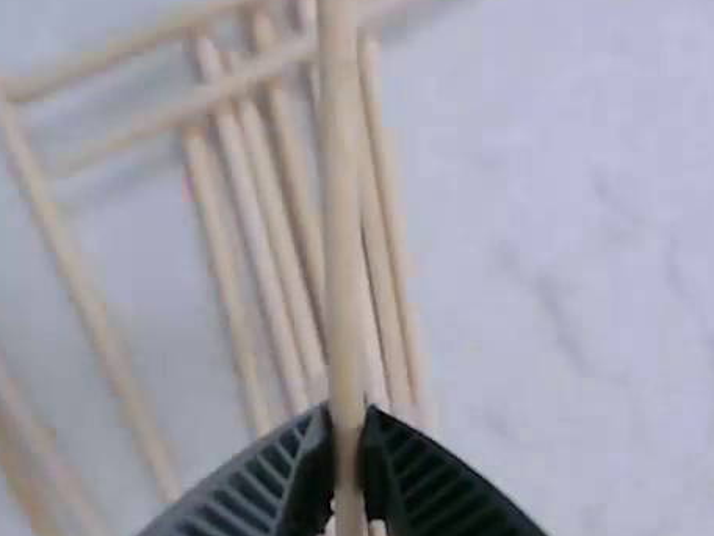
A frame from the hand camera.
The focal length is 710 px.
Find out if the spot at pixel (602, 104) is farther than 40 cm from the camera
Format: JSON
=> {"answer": false}
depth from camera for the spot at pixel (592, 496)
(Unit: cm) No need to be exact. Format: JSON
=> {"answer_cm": 18}
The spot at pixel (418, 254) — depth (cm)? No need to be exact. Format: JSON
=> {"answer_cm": 17}
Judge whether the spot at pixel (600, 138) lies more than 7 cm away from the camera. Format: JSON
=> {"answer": true}
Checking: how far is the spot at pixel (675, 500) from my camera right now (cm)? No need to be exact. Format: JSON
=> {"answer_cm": 17}
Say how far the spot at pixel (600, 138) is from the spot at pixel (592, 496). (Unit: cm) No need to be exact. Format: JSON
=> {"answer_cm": 9}
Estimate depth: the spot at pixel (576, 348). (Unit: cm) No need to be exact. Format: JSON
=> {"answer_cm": 17}
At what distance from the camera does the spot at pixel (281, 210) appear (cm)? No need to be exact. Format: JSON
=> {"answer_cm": 17}
